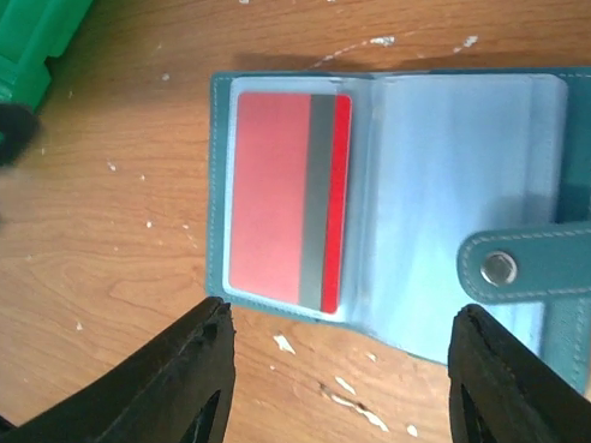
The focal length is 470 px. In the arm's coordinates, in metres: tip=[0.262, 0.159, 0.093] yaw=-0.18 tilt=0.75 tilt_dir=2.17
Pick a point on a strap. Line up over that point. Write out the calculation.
Strap: at (575, 258)
Going straight down, the gripper lands at: (461, 266)
Offset right in the image: about 0.035 m
Offset up in the image: about 0.005 m
Image right, in the arm's axes = (cos(yaw), sin(yaw)) = (cos(-0.18), sin(-0.18)) = (0.984, -0.179)
Image up, in the arm's axes = (-sin(yaw), cos(yaw)) = (0.179, 0.984)
Move = offset right * image right + offset up * image up = 0.035 * (0.984, -0.179) + 0.005 * (0.179, 0.984) = (0.035, -0.001) m
Target = tip + move = (0.262, 0.159) + (0.035, -0.001) = (0.297, 0.158) m
Length of the move = sqrt(0.035^2 + (-0.001)^2) = 0.035 m
Lined up already (within 0.02 m)? 0.035 >= 0.02, so no
